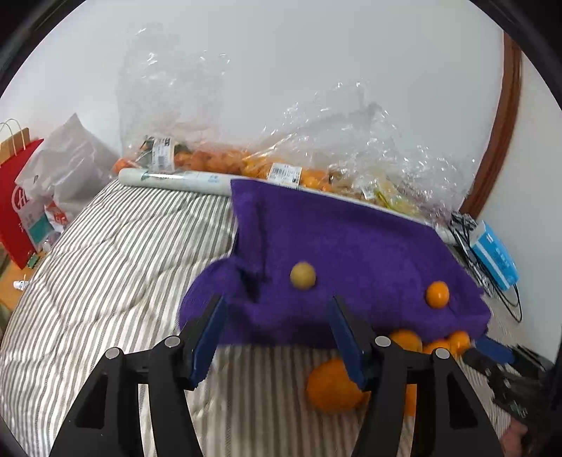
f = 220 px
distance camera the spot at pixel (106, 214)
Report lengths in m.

0.230

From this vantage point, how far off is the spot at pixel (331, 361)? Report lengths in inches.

5.2

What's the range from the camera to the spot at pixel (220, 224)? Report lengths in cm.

26.4

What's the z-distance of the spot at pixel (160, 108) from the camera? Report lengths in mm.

214

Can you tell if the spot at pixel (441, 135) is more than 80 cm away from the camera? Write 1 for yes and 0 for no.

0

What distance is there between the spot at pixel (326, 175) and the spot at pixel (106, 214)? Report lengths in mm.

375

